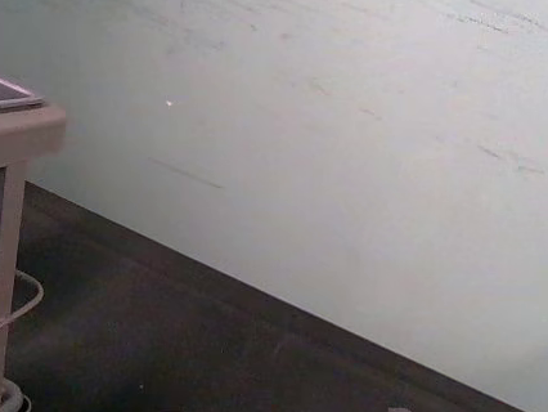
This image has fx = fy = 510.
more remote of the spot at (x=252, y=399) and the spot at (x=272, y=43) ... The spot at (x=272, y=43)
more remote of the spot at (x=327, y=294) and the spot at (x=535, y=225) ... The spot at (x=327, y=294)
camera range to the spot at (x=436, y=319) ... 0.712 metres
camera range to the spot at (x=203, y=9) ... 0.675 metres
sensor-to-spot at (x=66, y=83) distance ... 0.762 metres
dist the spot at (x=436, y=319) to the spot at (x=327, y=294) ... 0.157 metres
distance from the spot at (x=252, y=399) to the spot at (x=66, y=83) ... 0.620 metres
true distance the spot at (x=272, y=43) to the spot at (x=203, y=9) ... 0.102 metres
